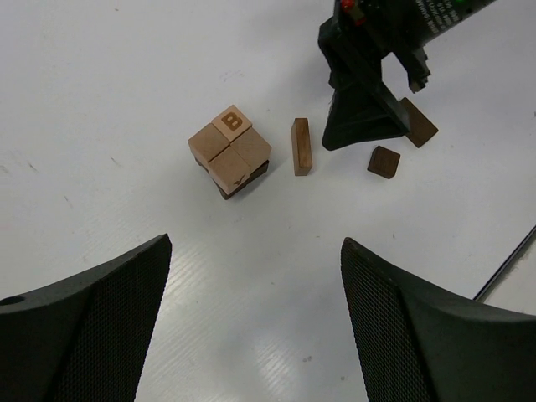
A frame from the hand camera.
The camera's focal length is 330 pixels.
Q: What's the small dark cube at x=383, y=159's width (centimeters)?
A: 3.1cm.
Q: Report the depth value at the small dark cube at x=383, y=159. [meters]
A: 0.382m.
